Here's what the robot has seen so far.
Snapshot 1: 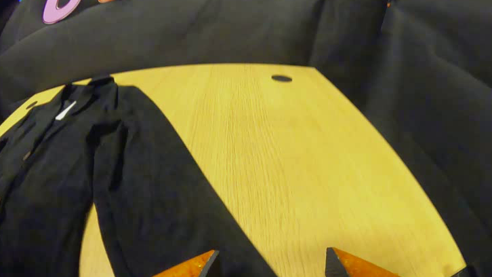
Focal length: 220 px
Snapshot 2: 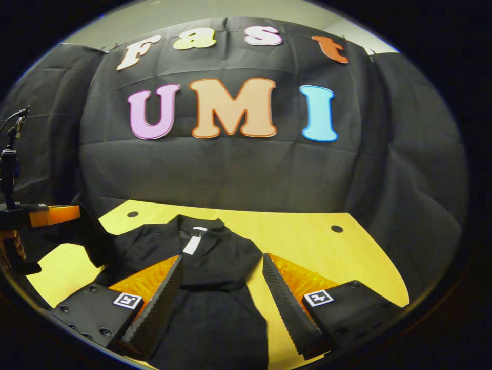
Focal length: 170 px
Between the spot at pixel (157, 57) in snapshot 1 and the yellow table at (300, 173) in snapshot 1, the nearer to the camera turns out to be the yellow table at (300, 173) in snapshot 1.
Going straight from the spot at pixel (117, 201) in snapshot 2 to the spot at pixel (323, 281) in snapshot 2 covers 103.8 centimetres.
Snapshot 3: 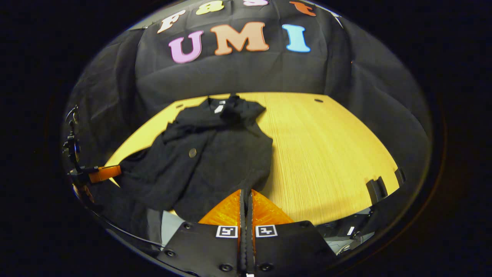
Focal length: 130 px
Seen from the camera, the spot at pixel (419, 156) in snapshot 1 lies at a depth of 62.5 centimetres.
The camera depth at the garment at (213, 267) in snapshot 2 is 35.8 centimetres.
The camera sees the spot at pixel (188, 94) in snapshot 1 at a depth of 46.9 centimetres.
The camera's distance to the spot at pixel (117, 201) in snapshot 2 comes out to 76.5 centimetres.
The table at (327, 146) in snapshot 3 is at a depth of 29.0 centimetres.
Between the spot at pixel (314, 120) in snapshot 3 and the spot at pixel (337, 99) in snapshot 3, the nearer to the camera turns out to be the spot at pixel (314, 120) in snapshot 3.
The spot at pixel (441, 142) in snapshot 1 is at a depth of 52.9 centimetres.
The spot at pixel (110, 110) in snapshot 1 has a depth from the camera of 39.9 centimetres.
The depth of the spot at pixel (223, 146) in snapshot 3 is 30.9 centimetres.
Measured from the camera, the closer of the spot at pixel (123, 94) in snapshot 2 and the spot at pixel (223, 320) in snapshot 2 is the spot at pixel (223, 320) in snapshot 2.
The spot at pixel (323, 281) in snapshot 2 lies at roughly 8.8 centimetres from the camera.
